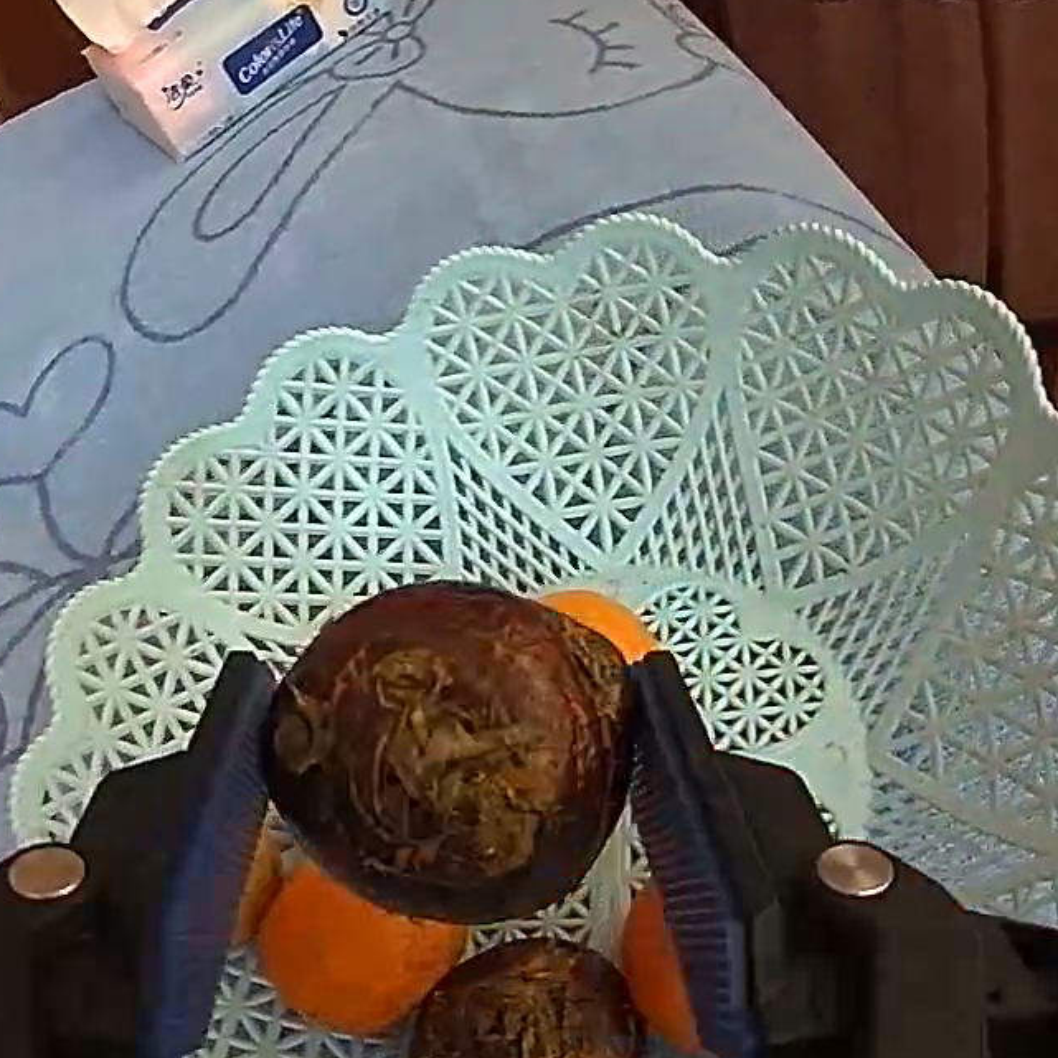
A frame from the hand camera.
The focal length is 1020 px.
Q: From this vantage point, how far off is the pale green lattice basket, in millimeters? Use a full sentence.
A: Looking through the camera, the pale green lattice basket is about 181 mm away.
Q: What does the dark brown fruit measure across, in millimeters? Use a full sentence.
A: To fit around the dark brown fruit, the fingers should spread 40 mm.
